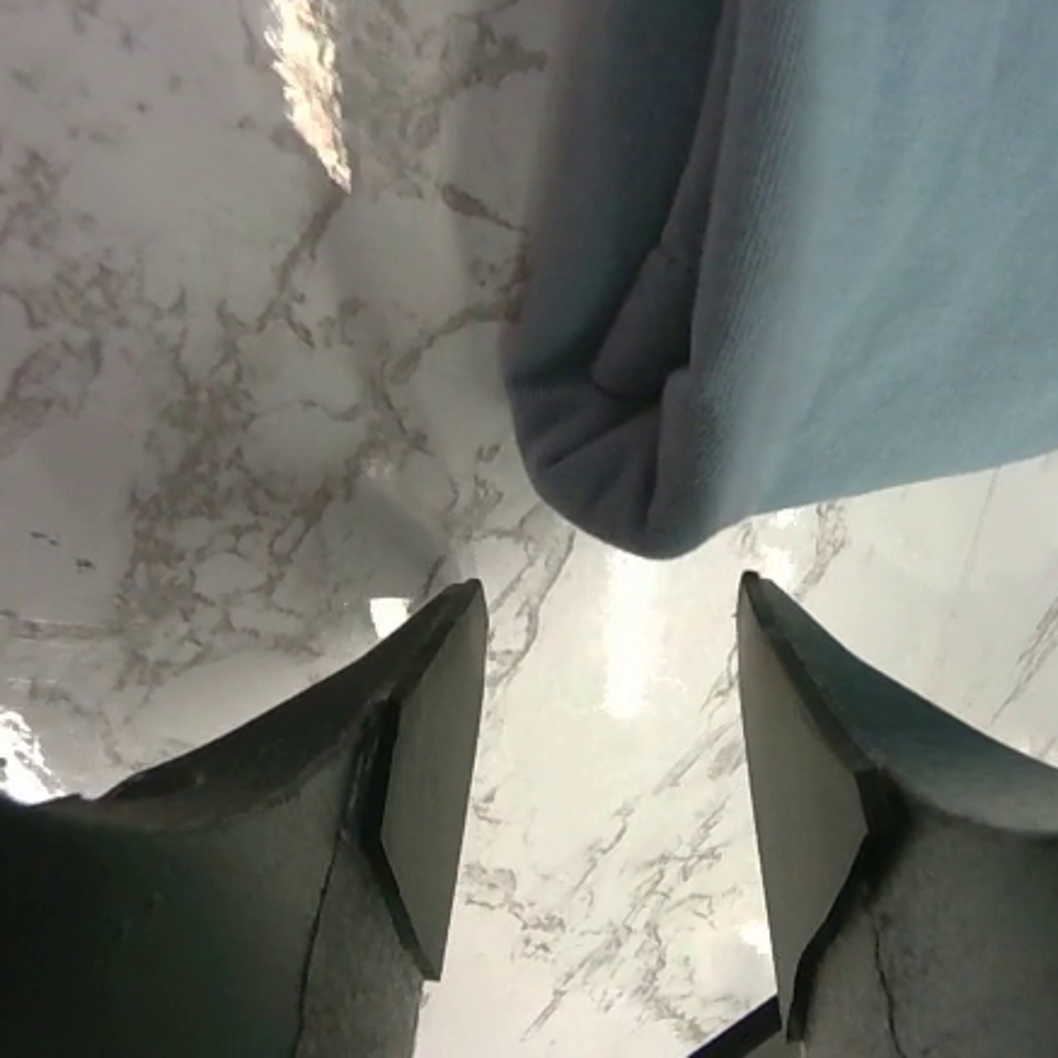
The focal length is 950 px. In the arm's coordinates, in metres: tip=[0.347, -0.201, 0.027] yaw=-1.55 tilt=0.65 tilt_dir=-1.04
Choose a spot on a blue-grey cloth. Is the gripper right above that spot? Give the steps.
Blue-grey cloth: at (938, 187)
Going straight down, the gripper lands at: (551, 545)
Gap right in the picture: about 0.040 m
Gap up in the picture: about 0.062 m
Picture right, in the arm's axes = (cos(yaw), sin(yaw)) = (cos(-1.55), sin(-1.55)) = (0.021, -1.000)
Picture up, in the arm's axes = (-sin(yaw), cos(yaw)) = (1.000, 0.021)
Move = gap right * picture right + gap up * picture up = 0.040 * (0.021, -1.000) + 0.062 * (1.000, 0.021) = (0.063, -0.039) m
Goal = tip + move = (0.347, -0.201) + (0.063, -0.039) = (0.410, -0.240) m
Length of the move = sqrt(0.063^2 + (-0.039)^2) = 0.074 m
Lined up (within 0.02 m)? 0.074 >= 0.02, so no
